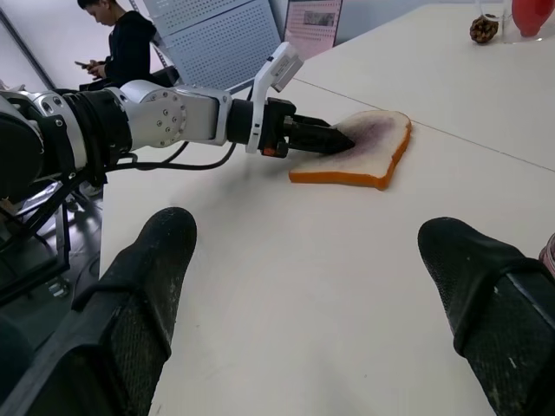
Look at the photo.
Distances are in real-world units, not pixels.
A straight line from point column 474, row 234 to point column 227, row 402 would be 19.2 centimeters long.
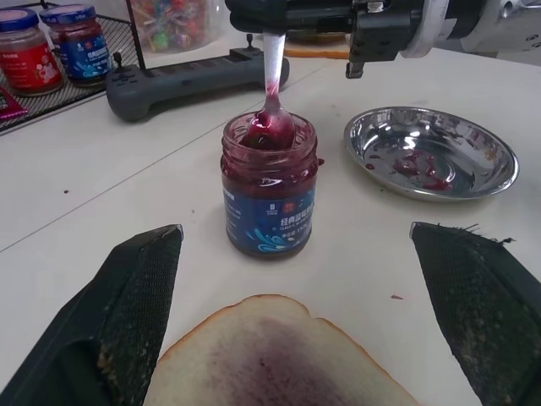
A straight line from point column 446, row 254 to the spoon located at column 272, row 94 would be 13.8 centimeters long.
